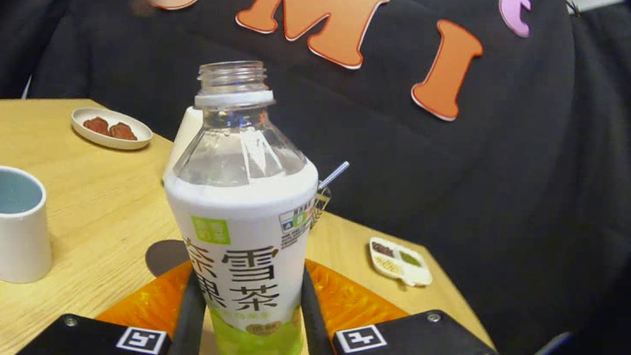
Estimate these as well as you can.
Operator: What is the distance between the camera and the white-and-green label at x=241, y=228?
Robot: 8.5 cm
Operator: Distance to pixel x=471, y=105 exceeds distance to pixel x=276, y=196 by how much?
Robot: 57.1 cm
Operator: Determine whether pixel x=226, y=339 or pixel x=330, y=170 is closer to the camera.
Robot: pixel x=226, y=339
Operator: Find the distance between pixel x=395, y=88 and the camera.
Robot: 64.1 cm
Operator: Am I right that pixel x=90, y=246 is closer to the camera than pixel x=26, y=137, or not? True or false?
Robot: true
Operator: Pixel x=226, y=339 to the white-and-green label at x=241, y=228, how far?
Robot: 9.6 cm
